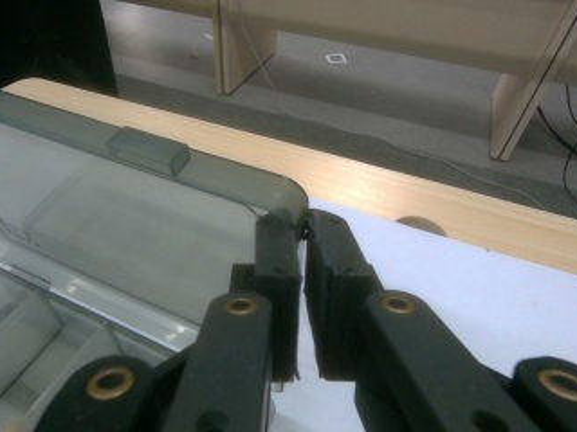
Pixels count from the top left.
Camera-to-point at (491, 144) range? Roughly is fine.
Answer: 1.7 metres.
how far the point at (534, 225) from the point at (329, 328)
Roughly is fine.
Answer: 0.4 metres.
Could you estimate how far the point at (316, 116) is from the camera? Roughly is fine.
Answer: 1.7 metres.
Looking at this photo, what's the depth of the point at (365, 69)? Roughly is fine.
Answer: 2.1 metres.
I'd like to know the distance between the point at (491, 144) and the point at (381, 40). Roughly is fine.
Answer: 0.6 metres.
